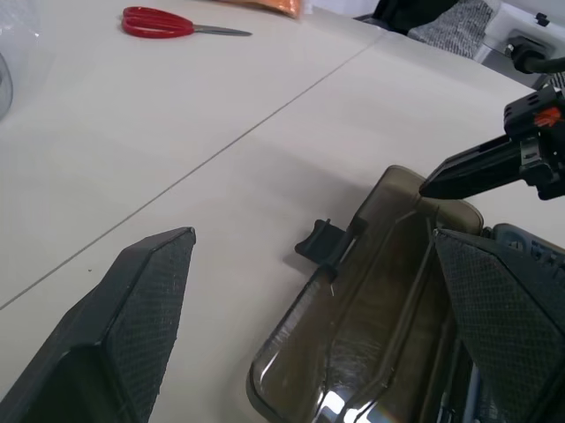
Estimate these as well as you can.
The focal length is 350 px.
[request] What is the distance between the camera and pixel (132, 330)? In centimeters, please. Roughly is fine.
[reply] 6
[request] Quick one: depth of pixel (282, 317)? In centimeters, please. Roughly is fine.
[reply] 18
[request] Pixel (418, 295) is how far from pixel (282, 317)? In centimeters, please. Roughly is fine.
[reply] 8
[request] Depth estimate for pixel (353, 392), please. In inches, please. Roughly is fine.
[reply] 6
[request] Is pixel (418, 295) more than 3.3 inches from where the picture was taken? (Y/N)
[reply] Y
